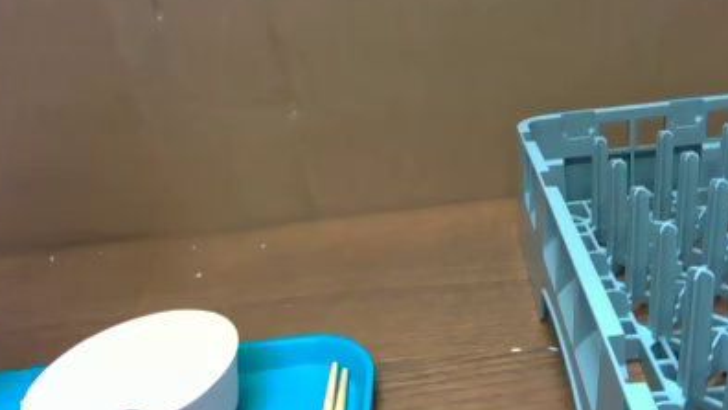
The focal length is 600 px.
As seen in the photo, which lies farther from the camera: the surface at (x=374, y=322) or the surface at (x=337, y=206)? surface at (x=337, y=206)
Camera-wise, the surface at (x=532, y=30) or the surface at (x=79, y=118), which is closer? surface at (x=532, y=30)
What's the distance between the surface at (x=374, y=322) and the surface at (x=263, y=375), in millimeters? Digits only. 91
Of the two, the surface at (x=70, y=311) and the surface at (x=263, y=375), which is closest to the camera? surface at (x=263, y=375)
How far back from the lens is the surface at (x=583, y=48), in millimeters? Digits only. 555
